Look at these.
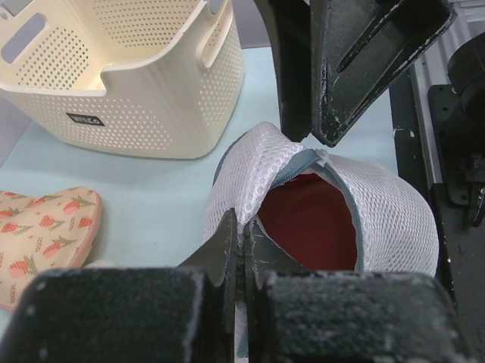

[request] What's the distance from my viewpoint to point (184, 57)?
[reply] 13.0 in
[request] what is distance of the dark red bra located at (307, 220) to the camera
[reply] 7.8 in
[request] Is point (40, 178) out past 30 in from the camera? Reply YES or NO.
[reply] NO
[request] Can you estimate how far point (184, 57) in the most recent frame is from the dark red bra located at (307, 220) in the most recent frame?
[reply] 9.5 in
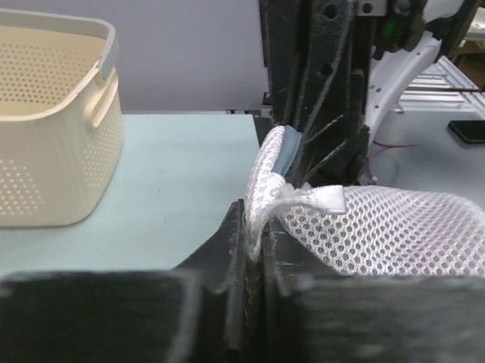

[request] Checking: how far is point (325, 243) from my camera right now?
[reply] 5.8 in
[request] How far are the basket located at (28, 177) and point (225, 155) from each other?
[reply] 12.3 in
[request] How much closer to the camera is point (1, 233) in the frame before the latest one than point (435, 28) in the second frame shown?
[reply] 2.6 in
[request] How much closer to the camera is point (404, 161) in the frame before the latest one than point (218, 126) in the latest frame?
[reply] 11.4 in
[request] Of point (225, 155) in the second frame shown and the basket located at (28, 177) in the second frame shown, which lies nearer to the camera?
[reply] The basket located at (28, 177) in the second frame shown
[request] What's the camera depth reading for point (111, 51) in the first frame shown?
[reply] 24.7 in
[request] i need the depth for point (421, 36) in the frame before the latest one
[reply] 5.6 in
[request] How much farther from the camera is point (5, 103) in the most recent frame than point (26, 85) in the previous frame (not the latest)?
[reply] 5.0 in
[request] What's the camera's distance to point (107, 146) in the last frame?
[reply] 20.8 in
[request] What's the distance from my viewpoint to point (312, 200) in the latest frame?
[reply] 5.1 in
